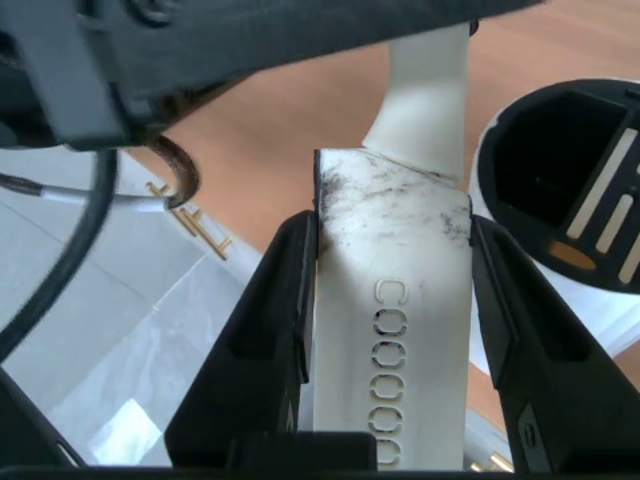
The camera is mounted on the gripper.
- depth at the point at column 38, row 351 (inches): 46.4
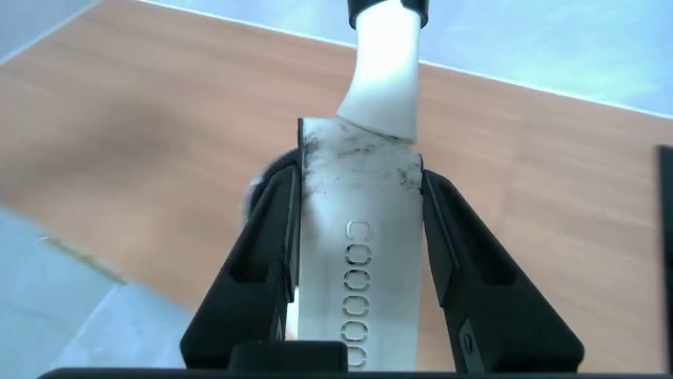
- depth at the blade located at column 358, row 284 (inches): 4.8
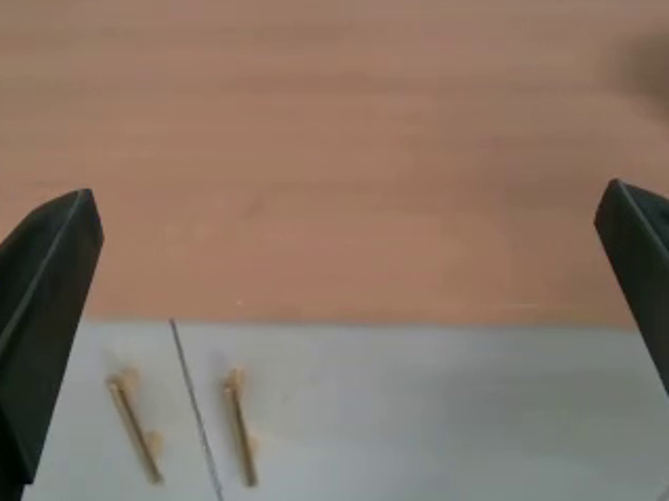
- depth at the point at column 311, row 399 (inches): 20.6
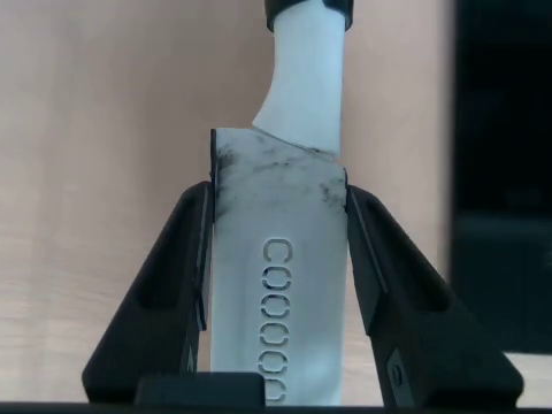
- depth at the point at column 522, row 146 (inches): 8.8
